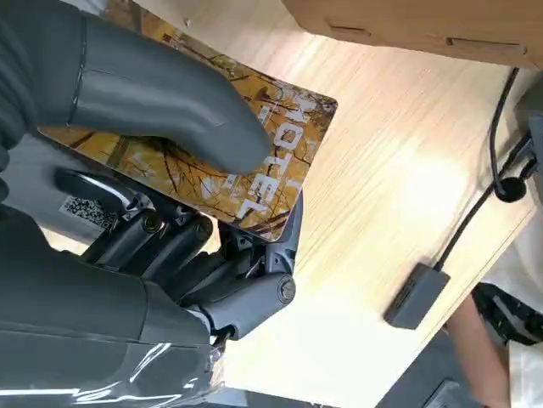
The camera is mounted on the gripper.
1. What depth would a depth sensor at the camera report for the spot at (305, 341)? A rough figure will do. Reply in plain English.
I'd estimate 0.37 meters.
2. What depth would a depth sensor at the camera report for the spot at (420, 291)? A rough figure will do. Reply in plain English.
I'd estimate 0.42 meters.
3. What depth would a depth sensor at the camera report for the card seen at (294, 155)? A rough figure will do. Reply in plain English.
I'd estimate 0.13 meters.
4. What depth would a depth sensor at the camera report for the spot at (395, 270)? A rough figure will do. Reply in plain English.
I'd estimate 0.40 meters.
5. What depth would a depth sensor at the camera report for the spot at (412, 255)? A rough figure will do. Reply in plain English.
I'd estimate 0.41 meters.
